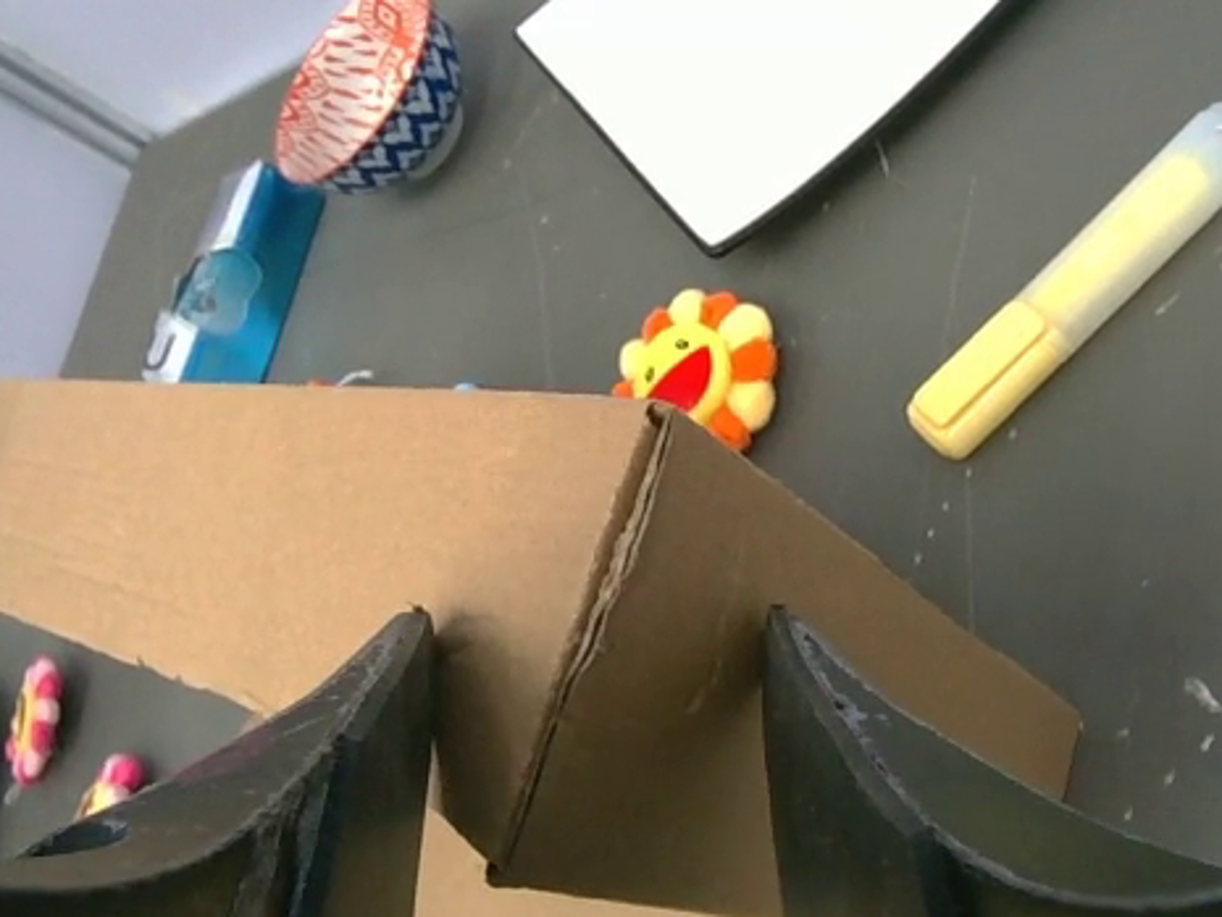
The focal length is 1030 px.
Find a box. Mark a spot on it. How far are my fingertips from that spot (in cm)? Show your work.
Where the fingertips would meet: at (609, 638), depth ≈ 14.9 cm
Box: at (224, 539), depth ≈ 18.9 cm
Ahead = object depth - fingertip depth = 18.9 - 14.9 = 4.0 cm
Right of the fingertips ≈ -7.2 cm
Down from the fingertips ≈ -1.2 cm
Total distance = √(ahead² + right² + down²) = √(4.0² + (-7.2)² + (-1.2)²) = 8.3 cm
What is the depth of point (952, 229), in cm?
32.7
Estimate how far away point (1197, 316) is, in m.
0.270
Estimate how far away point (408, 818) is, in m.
0.103
